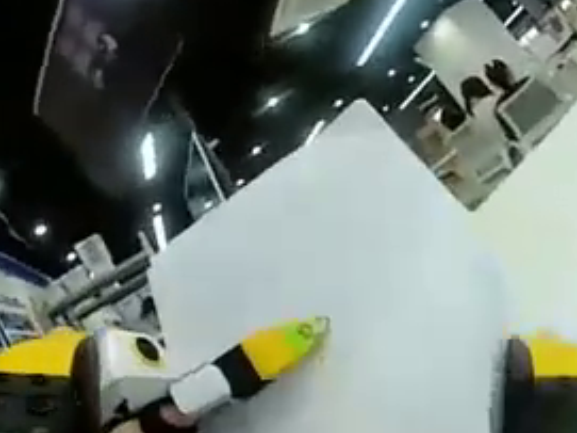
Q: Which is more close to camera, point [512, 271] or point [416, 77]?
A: point [512, 271]
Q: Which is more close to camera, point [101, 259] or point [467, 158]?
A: point [467, 158]
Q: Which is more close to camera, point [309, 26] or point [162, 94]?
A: point [162, 94]
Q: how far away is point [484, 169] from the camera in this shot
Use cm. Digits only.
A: 368
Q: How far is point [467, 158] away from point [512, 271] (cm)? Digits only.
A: 381
